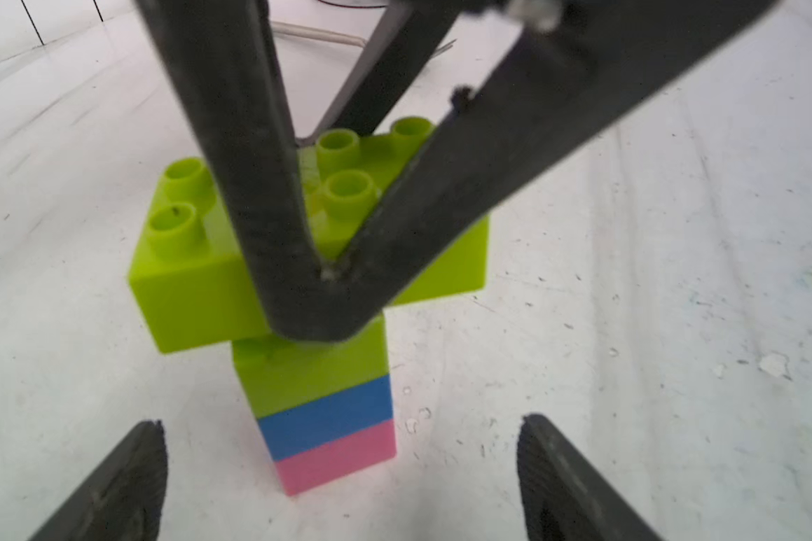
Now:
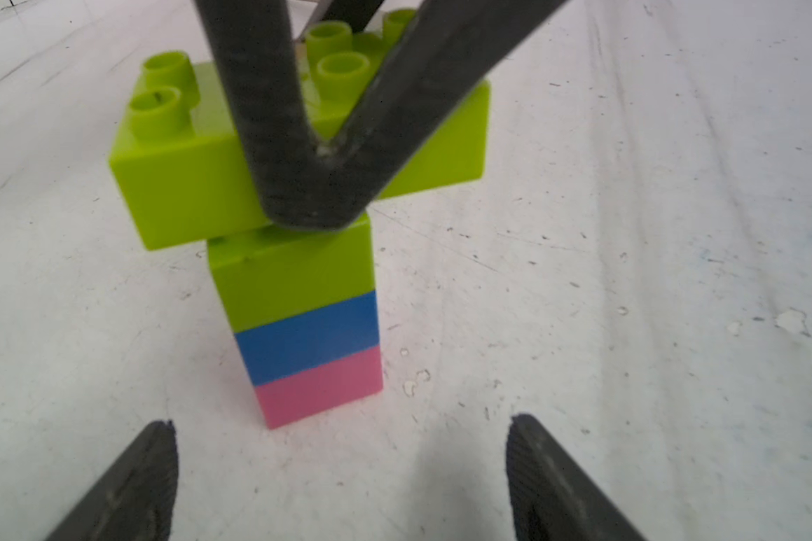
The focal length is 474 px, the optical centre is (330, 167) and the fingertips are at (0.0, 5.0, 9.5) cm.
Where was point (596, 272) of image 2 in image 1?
[589, 314]
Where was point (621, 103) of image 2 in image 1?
[618, 144]
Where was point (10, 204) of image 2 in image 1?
[45, 243]
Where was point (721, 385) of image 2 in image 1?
[704, 426]
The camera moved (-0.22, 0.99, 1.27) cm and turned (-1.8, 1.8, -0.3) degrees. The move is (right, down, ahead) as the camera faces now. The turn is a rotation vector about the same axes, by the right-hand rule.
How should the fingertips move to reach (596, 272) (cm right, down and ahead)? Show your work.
In image 1: (589, 314)
Lens distortion: small
Corrected for the turn = (589, 314) rotated by (1.8, -1.8, 0.3) degrees = (567, 297)
Disparity in x = 567 - 596 = -29 px
Pixels from centre = 567 - 330 = 237 px
Depth = (focal length × move right - pixels from centre × move ahead) / disparity = (474 × (-0.22) - 237 × 1.27) / (-29) = (-104.28 - 300.99) / (-29) = -405.27 / (-29) = 14.0 cm
Right of the camera ≈ 7.8 cm
Down from the camera ≈ 2.9 cm
Offset = (right, down, depth) - fingertips = (7.8, 2.9, 14.0) - (0.0, 5.0, 9.5) = (7.8, -2.1, 4.5) cm
Would the fingertips close on that exact spot? no
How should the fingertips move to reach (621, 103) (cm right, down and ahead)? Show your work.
In image 1: (618, 144)
Lens distortion: small, but non-square pixels can throw off triangulation
Depth ≈ 20.5 cm
Right of the camera ≈ 12.5 cm
Down from the camera ≈ -2.6 cm
Offset = (right, down, depth) - fingertips = (12.5, -2.6, 20.5) - (0.0, 5.0, 9.5) = (12.5, -7.6, 11.0) cm
Would the fingertips close on that exact spot? no
